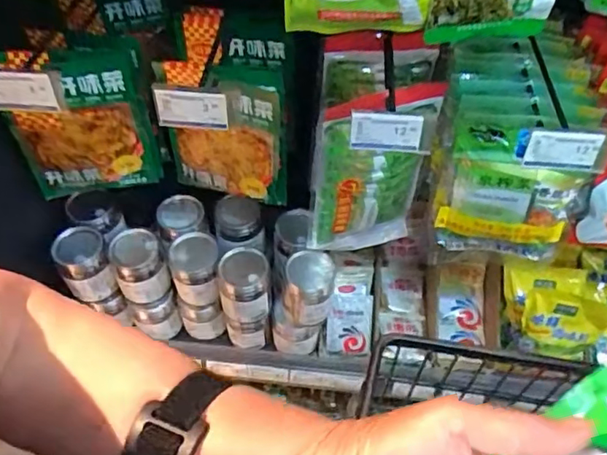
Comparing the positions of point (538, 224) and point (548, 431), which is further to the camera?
point (538, 224)

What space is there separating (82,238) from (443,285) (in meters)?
0.590

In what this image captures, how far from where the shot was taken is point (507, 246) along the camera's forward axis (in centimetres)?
67.9

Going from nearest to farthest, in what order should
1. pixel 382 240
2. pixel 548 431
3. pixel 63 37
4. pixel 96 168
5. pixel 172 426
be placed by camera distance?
pixel 548 431, pixel 172 426, pixel 63 37, pixel 96 168, pixel 382 240

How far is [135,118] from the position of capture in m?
0.663

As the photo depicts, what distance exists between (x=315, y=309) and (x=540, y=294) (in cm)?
32.4

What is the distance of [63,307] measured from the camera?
31.4 cm

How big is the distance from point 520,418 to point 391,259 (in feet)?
2.402

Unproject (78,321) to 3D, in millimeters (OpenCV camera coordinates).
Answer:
(-125, 52, 308)

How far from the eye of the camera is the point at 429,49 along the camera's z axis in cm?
66.6

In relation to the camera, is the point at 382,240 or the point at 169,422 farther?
the point at 382,240

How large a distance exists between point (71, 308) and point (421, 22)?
40.8 centimetres

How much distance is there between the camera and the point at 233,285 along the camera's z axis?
0.730 m

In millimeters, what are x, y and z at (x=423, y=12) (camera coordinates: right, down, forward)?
(115, -206, 518)

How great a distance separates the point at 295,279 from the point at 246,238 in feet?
0.377

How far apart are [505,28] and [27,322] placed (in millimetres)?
508

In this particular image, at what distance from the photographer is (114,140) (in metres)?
0.683

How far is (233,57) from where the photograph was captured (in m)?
0.687

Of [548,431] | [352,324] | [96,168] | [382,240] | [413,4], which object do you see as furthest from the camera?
[352,324]

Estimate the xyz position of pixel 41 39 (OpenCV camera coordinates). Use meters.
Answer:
(-0.293, -0.210, 0.623)

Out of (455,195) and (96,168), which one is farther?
(96,168)

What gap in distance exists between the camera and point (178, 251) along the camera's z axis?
77.1 cm

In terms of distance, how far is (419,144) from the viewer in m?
0.523
